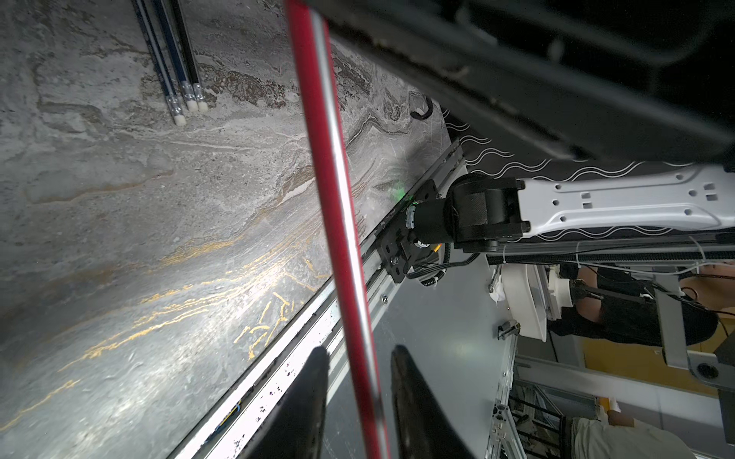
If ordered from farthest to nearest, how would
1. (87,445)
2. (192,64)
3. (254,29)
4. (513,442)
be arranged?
(513,442)
(254,29)
(192,64)
(87,445)

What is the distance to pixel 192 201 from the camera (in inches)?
7.59

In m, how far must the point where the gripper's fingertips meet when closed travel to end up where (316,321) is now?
0.18

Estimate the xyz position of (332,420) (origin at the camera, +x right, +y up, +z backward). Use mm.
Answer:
(-28, -190, -256)

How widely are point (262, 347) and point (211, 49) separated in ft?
0.79

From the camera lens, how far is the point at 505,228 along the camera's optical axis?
0.30 m

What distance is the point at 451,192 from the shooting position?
346 mm

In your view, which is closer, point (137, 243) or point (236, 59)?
point (137, 243)

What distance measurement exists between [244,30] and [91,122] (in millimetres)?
148

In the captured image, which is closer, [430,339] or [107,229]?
[107,229]

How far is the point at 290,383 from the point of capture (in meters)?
0.23

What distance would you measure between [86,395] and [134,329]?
3.5 cm

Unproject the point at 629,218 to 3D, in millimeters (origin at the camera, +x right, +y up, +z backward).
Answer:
(279, -1, -266)

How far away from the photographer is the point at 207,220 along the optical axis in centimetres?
19.9

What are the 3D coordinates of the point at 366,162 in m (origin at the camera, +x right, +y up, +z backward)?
(0.007, 0.070, -0.348)

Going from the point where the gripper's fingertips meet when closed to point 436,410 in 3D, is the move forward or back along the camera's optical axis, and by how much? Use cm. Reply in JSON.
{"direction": "back", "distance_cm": 3.0}

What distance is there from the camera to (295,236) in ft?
0.83

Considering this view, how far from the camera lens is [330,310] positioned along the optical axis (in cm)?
27.4

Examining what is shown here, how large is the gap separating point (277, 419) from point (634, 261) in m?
0.69

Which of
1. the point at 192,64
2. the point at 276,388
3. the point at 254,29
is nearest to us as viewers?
the point at 192,64

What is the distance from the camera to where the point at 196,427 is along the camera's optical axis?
0.18m

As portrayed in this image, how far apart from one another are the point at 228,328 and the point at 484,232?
28.1 centimetres

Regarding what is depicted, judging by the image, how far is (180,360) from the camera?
17.6 centimetres

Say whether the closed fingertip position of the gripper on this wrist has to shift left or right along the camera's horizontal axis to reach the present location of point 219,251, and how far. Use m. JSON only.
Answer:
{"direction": "left", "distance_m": 0.112}

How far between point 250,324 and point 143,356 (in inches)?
2.69

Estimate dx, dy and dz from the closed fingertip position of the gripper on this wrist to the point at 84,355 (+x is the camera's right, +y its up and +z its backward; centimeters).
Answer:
(-15.7, -2.3, -4.9)

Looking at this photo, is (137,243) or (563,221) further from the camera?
(563,221)
